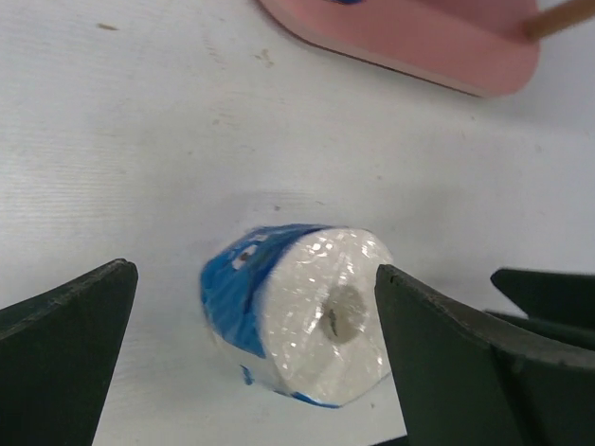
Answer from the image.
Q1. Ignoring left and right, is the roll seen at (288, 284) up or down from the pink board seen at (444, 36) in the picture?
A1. Down

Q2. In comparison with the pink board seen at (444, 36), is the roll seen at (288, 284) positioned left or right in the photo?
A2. Left

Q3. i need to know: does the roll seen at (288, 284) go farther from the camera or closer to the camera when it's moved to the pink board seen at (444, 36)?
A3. Farther

